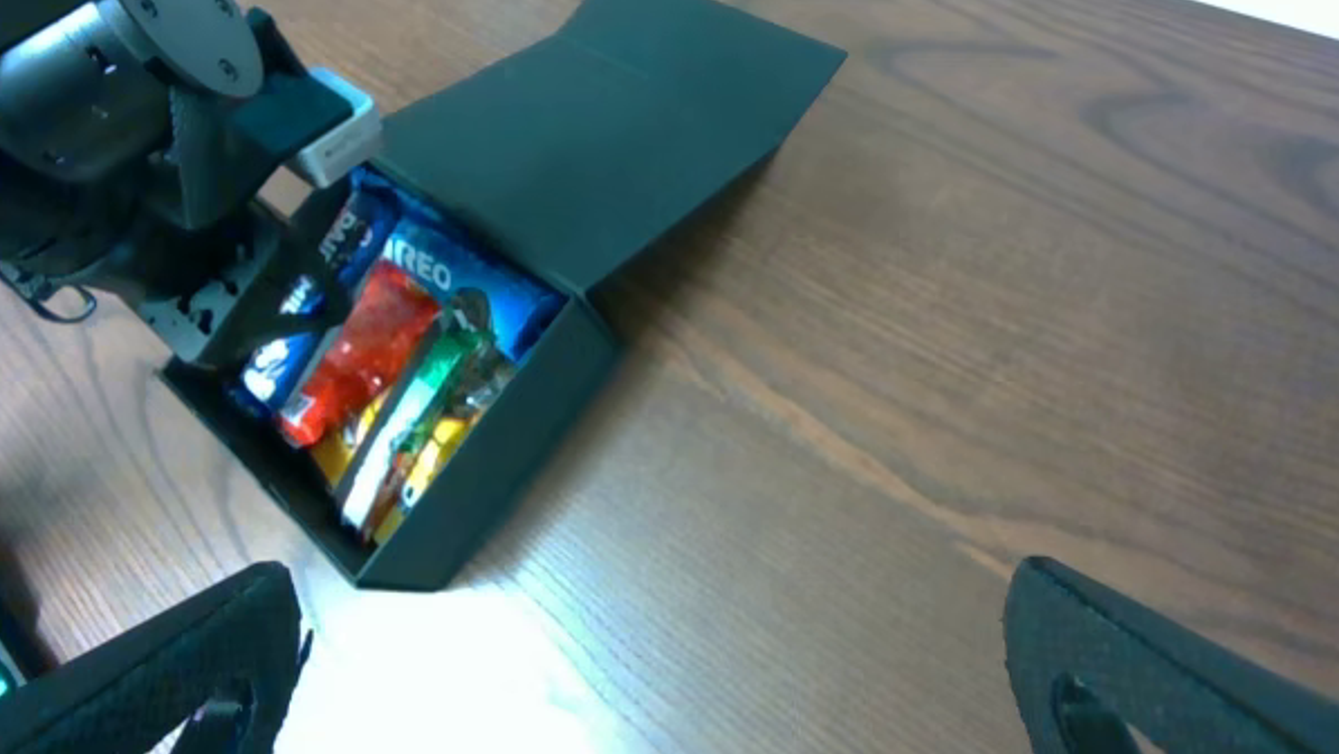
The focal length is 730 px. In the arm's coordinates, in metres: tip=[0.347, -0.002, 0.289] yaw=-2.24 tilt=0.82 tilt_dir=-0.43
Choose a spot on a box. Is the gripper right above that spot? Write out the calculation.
Box: at (570, 151)
Where the gripper would land: (789, 627)
Offset right in the picture ≈ -0.112 m
Offset up in the picture ≈ 0.270 m
Picture right, in the arm's axes = (cos(yaw), sin(yaw)) = (cos(-2.24), sin(-2.24)) = (-0.620, -0.784)
Picture up, in the arm's axes = (-sin(yaw), cos(yaw)) = (0.784, -0.620)
Move = offset right × picture right + offset up × picture up = -0.112 × (-0.620, -0.784) + 0.270 × (0.784, -0.620) = (0.281, -0.080) m
Goal = tip + move = (0.347, -0.002) + (0.281, -0.080) = (0.628, -0.082) m
Distance to move = √(0.281² + (-0.080)²) = 0.292 m
Lined up (within 0.02 m)? 0.292 ≥ 0.02, so no
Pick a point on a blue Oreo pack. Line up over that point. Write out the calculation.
Blue Oreo pack: at (351, 245)
Where the gripper would land: (789, 627)
Offset right in the picture ≈ -0.243 m
Offset up in the picture ≈ 0.212 m
Picture right, in the arm's axes = (cos(yaw), sin(yaw)) = (cos(-2.24), sin(-2.24)) = (-0.620, -0.784)
Picture up, in the arm's axes = (-sin(yaw), cos(yaw)) = (0.784, -0.620)
Move = offset right × picture right + offset up × picture up = -0.243 × (-0.620, -0.784) + 0.212 × (0.784, -0.620) = (0.317, 0.059) m
Goal = tip + move = (0.347, -0.002) + (0.317, 0.059) = (0.664, 0.057) m
Distance to move = √(0.317² + 0.059²) = 0.322 m
Already lined up (within 0.02 m)? 0.322 ≥ 0.02, so no
